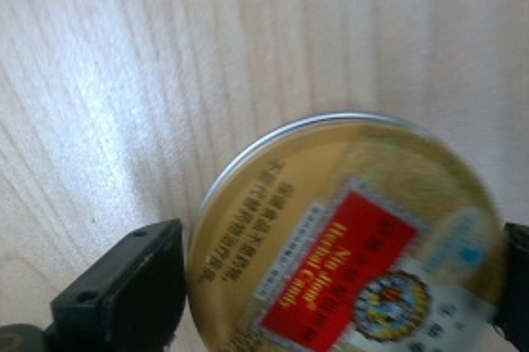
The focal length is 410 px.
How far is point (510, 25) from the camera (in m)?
0.095
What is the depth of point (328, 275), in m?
0.078
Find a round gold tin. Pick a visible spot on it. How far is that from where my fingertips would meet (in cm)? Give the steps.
Where the fingertips would meet: at (329, 250), depth ~ 11.2 cm
Round gold tin: at (351, 313), depth ~ 9.3 cm
Forward = object depth - fingertip depth = 9.3 - 11.2 = -1.9 cm
Right of the fingertips ~ 0.3 cm
Down from the fingertips ~ 1.3 cm
Straight-line distance = sqrt(forward**2 + right**2 + down**2) = sqrt((-1.9)**2 + 0.3**2 + 1.3**2) = 2.3 cm
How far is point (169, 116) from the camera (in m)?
0.096
